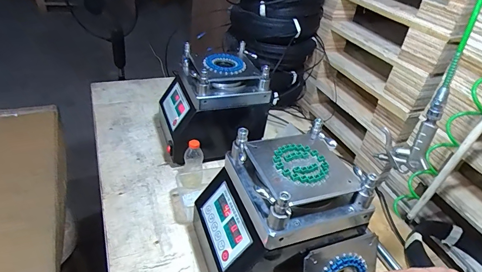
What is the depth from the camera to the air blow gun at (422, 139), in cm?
58.9
